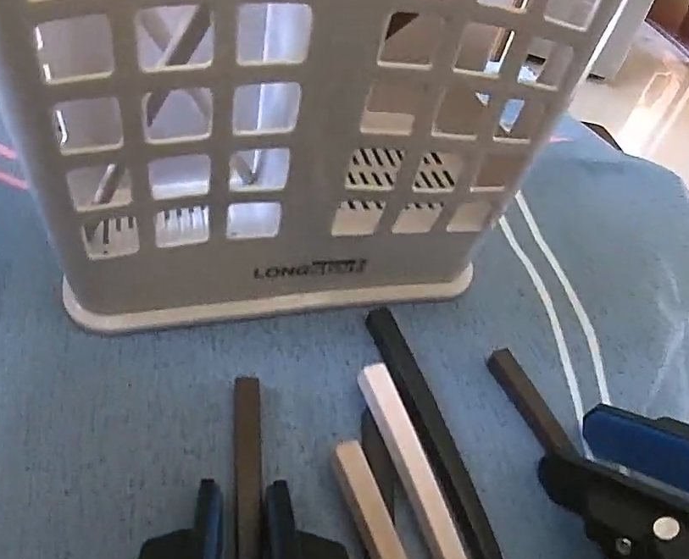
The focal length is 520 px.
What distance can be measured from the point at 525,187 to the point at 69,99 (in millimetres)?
185

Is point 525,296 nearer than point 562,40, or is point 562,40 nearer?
point 562,40

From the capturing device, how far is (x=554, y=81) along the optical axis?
112 millimetres

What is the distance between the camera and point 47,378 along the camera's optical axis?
0.12 m

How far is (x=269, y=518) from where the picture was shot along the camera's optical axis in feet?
0.32

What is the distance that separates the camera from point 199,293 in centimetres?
14.0

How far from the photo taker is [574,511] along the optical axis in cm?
13.0

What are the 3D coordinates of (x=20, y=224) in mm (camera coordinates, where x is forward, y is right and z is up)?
(145, -103, 22)

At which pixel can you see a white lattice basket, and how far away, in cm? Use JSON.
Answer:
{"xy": [246, 282], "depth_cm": 14.3}

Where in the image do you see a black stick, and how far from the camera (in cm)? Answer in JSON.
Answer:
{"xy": [419, 401], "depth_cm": 14.4}

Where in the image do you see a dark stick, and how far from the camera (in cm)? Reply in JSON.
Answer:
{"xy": [247, 434], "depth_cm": 12.6}

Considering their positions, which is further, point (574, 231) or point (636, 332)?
point (574, 231)

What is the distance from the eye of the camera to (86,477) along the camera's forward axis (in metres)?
0.11

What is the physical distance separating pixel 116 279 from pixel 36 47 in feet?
0.22

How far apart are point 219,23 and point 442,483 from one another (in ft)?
0.40

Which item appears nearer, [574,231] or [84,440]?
[84,440]

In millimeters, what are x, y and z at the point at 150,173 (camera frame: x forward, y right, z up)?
(103, -40, 24)

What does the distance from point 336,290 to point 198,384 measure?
51mm

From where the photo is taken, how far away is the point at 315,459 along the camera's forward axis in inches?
5.08

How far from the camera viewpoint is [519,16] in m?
0.09
